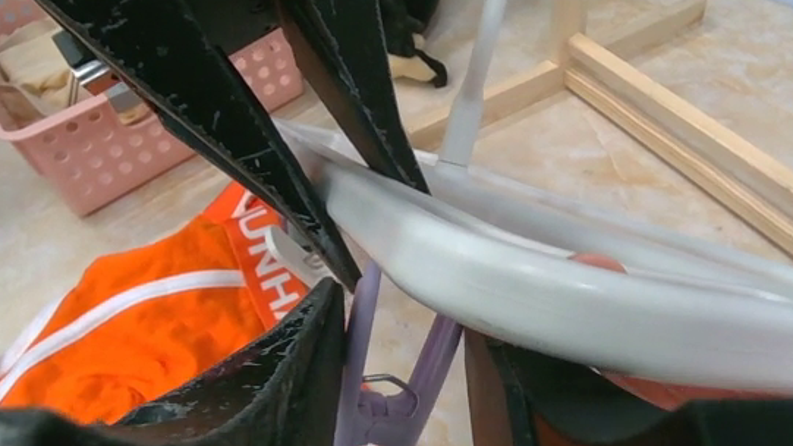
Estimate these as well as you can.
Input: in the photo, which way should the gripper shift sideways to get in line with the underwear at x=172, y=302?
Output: left
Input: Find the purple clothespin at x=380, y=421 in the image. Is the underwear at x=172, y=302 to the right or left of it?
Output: left
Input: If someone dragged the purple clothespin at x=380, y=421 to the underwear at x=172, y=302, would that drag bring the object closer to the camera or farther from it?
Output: farther
